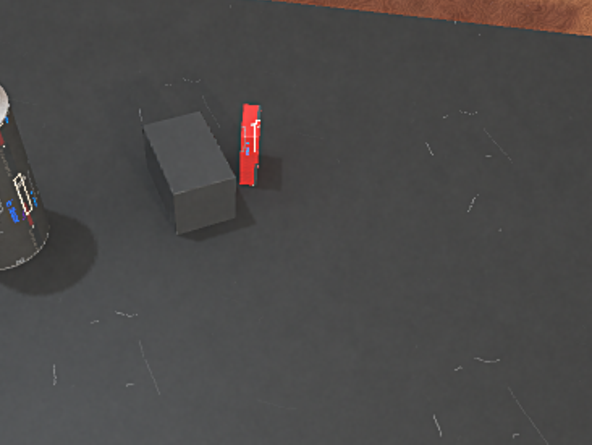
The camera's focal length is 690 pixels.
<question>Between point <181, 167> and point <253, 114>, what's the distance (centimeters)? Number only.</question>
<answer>7.0</answer>
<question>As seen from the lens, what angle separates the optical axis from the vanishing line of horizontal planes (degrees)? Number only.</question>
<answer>51</answer>
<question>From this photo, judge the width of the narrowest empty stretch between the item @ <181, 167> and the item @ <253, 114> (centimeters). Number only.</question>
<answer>1.6</answer>
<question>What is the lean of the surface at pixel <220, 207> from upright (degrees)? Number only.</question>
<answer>0</answer>
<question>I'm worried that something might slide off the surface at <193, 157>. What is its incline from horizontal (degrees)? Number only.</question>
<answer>0</answer>
